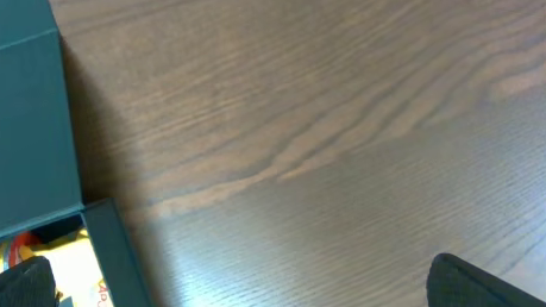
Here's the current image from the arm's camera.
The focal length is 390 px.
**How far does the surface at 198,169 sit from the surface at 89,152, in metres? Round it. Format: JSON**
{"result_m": 0.10}

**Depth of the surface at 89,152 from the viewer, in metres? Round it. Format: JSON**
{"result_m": 0.35}

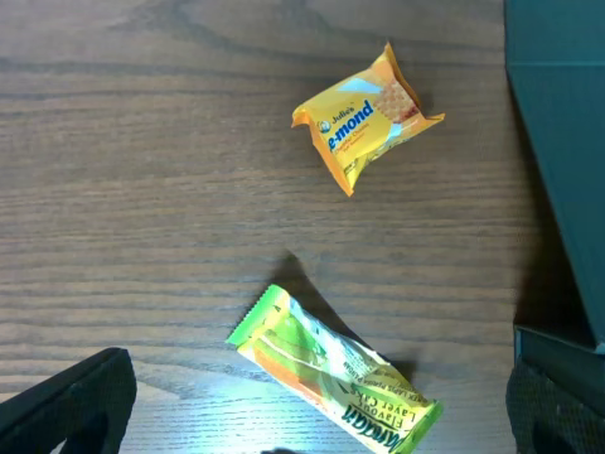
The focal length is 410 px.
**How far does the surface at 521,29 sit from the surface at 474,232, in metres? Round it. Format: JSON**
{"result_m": 0.14}

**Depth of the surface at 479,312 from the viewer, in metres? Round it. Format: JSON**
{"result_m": 0.25}

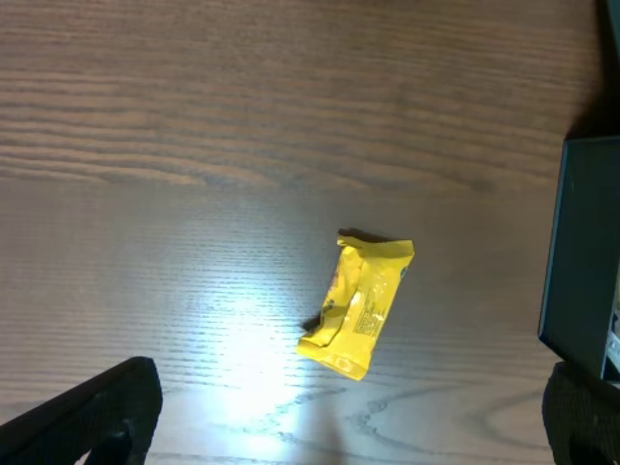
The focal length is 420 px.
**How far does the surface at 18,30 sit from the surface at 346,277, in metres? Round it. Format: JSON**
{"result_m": 0.30}

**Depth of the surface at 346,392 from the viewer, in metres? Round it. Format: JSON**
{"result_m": 0.38}

